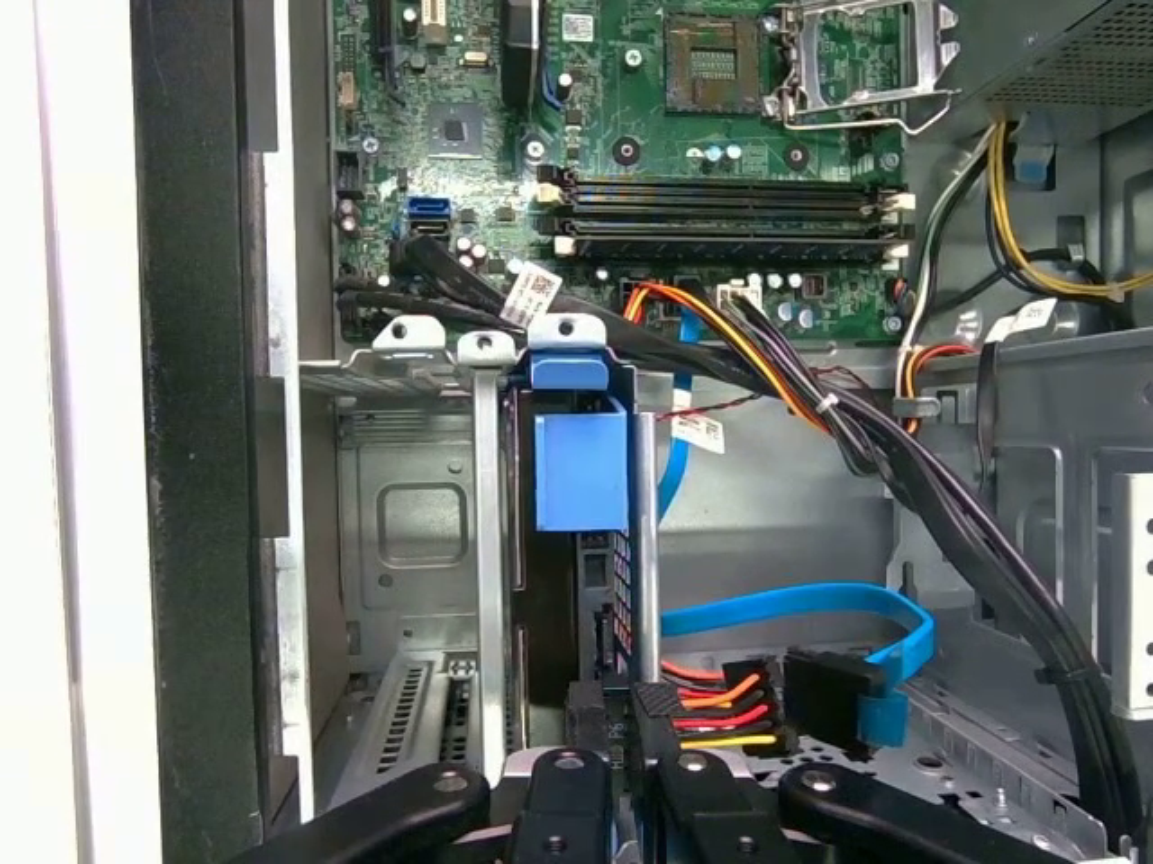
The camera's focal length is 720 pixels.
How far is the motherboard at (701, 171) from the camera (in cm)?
31.0
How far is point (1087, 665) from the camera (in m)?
0.201
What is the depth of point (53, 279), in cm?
29.5
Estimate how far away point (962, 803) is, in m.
0.214
